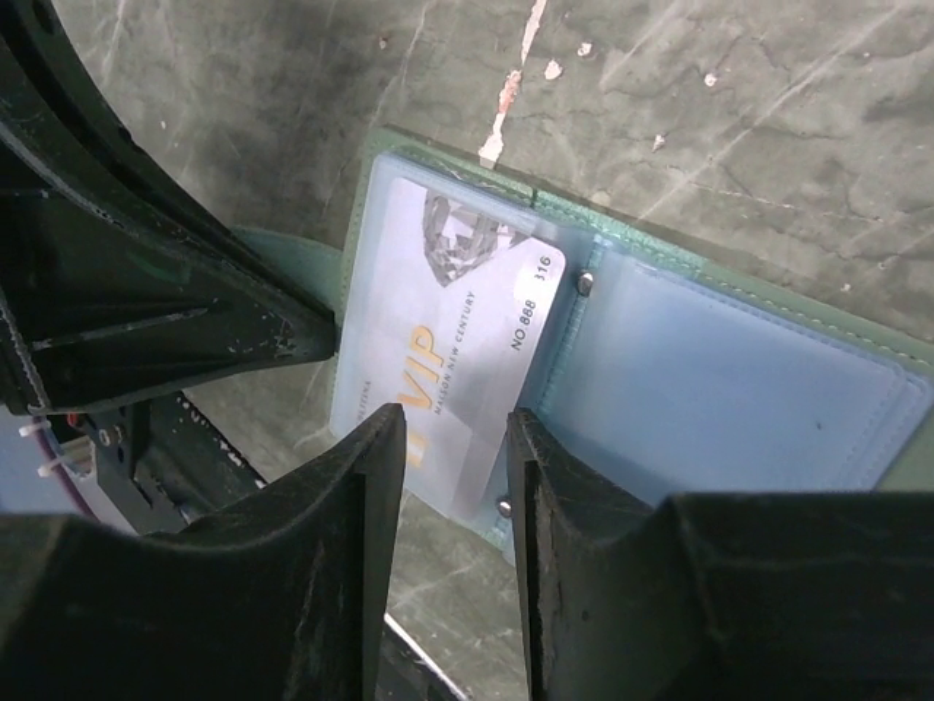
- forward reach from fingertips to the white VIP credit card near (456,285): 2.6 centimeters
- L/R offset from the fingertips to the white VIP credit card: Left: 0.3 centimeters
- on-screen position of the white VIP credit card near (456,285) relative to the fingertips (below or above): Above
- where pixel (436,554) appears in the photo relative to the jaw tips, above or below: Below
